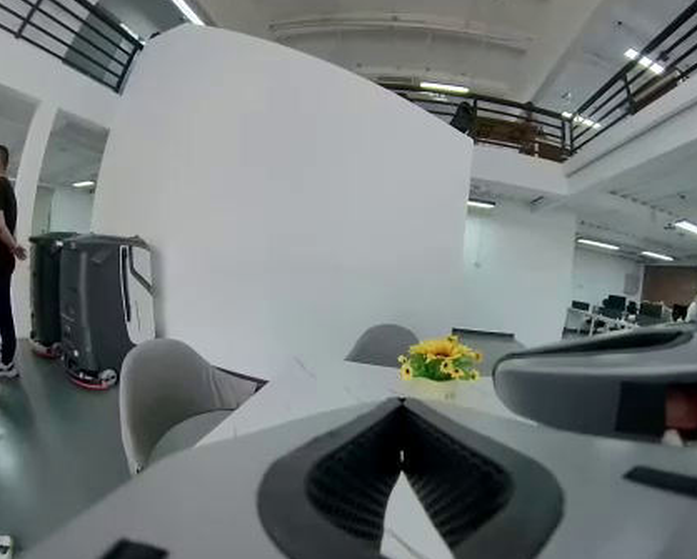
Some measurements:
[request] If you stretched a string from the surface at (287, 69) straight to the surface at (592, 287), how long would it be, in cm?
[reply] The Euclidean distance from the surface at (287, 69) to the surface at (592, 287) measures 622 centimeters.
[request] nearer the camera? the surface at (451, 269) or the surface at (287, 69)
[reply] Of the surface at (451, 269) and the surface at (287, 69), the shallower in depth is the surface at (451, 269).
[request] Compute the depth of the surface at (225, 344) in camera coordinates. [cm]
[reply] The surface at (225, 344) sits 204 centimeters from the camera.
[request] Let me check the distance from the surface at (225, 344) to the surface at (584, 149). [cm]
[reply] A straight line from the surface at (225, 344) to the surface at (584, 149) would be 431 centimeters long.
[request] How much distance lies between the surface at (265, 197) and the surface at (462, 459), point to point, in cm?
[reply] Between the surface at (265, 197) and the surface at (462, 459), the distance is 206 centimeters.
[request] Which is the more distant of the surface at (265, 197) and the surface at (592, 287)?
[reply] Measured from the camera, the farther of the surface at (265, 197) and the surface at (592, 287) is the surface at (592, 287).
